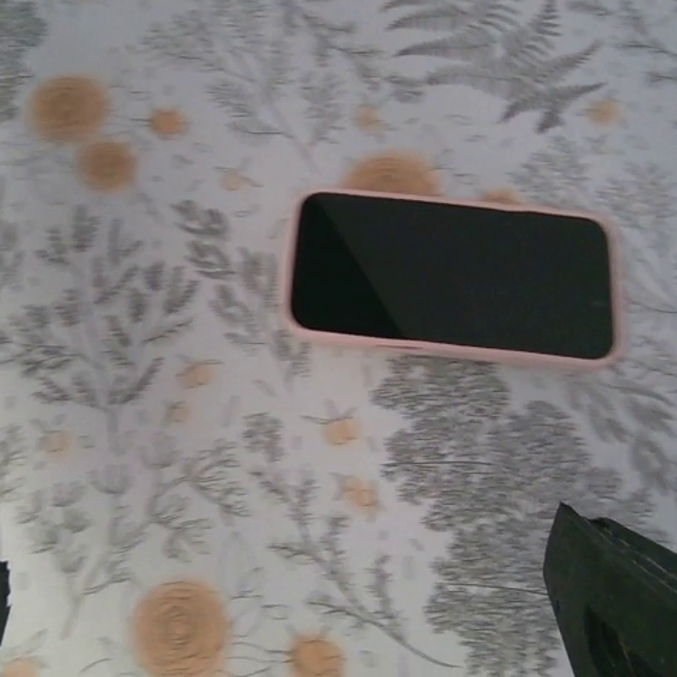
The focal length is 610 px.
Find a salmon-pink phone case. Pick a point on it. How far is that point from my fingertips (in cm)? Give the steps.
Where the fingertips would meet: pixel (287, 559), depth: about 9.5 cm
Salmon-pink phone case: pixel (323, 337), depth: about 26.7 cm
Forward = object depth - fingertip depth = 26.7 - 9.5 = 17.2 cm
Right of the fingertips: about 2.0 cm
Down from the fingertips: about -3.7 cm
Total distance = sqrt(forward^2 + right^2 + down^2) = sqrt(17.2^2 + 2.0^2 + (-3.7)^2) = 17.7 cm
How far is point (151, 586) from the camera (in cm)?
24.8
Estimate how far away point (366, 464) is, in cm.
26.2
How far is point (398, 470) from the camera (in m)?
0.261
